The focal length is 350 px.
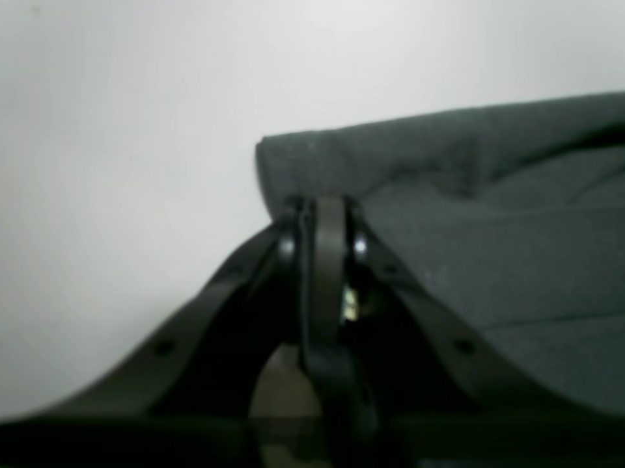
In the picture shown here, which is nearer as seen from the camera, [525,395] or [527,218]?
[525,395]

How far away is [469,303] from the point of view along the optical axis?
137mm

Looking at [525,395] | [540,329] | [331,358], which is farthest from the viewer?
[540,329]

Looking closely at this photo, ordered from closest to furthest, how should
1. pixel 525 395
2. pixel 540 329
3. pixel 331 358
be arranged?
1. pixel 525 395
2. pixel 331 358
3. pixel 540 329

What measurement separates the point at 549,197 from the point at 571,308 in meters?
0.05

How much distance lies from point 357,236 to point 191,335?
53mm

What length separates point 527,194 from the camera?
0.13 m

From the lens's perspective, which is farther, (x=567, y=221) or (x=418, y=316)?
(x=567, y=221)

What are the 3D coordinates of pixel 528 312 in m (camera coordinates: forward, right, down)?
(0.140, 0.087, 0.032)

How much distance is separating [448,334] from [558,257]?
100 millimetres

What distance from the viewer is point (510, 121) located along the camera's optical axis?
12.9 centimetres

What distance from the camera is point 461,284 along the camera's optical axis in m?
0.14

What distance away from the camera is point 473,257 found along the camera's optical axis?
13.5 cm

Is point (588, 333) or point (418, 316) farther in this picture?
point (588, 333)

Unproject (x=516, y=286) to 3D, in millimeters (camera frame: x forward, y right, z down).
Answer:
(138, 80, 21)

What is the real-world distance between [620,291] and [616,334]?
0.061 ft

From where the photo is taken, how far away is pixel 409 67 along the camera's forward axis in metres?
0.12

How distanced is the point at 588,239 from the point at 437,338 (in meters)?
0.11

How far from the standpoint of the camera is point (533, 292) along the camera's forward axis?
138 millimetres

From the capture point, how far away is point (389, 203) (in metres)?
0.13

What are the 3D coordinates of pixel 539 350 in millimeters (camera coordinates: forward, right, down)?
(143, 94, 48)

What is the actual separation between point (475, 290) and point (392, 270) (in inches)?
2.55

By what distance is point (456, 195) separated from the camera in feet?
0.44
